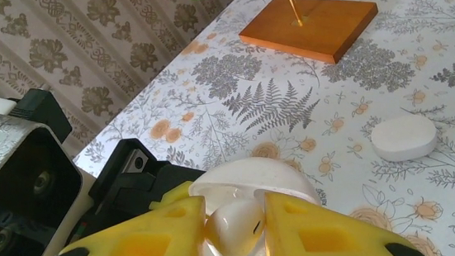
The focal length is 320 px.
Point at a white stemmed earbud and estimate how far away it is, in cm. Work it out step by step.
Position in the image: (234, 226)
Opposite edges: (210, 216), (255, 246)
Size in the image = √((255 − 210)² + (246 − 216)²) = 54 px
Physical size ≈ 1.5 cm
Distance = focal length × physical size ÷ size in the image = 320 × 1.5 ÷ 54 = 8.9 cm
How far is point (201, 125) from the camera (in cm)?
50.8
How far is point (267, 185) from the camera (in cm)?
10.1
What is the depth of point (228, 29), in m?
0.68
